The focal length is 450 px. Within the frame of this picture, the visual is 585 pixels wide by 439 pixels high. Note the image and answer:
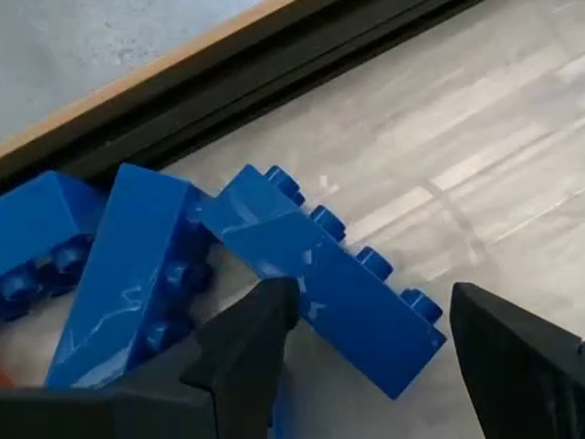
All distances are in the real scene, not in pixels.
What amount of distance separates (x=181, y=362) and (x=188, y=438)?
0.02 m

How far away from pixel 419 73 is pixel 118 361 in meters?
0.12

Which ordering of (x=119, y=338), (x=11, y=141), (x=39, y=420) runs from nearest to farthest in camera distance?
(x=39, y=420)
(x=119, y=338)
(x=11, y=141)

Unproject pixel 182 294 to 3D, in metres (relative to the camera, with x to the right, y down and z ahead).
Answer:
(-0.028, 0.019, 0.117)

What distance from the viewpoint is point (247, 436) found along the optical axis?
0.08 m

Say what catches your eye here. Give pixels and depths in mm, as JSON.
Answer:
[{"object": "long blue brick", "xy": [325, 294], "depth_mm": 106}]

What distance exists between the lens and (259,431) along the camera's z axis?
0.08 m

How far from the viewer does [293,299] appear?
0.10 meters

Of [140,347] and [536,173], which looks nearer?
[140,347]

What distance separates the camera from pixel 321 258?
0.351 ft

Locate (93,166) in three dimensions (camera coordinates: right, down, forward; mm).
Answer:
(-60, -16, 137)

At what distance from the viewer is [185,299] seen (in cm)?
12.1

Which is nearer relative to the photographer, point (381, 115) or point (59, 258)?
point (59, 258)

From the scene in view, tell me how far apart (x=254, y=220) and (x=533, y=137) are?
0.09 meters

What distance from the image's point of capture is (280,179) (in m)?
0.12

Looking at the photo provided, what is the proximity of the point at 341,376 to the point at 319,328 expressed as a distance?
32mm

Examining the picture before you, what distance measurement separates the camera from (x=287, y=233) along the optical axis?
0.11m

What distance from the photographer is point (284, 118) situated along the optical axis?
5.50 inches
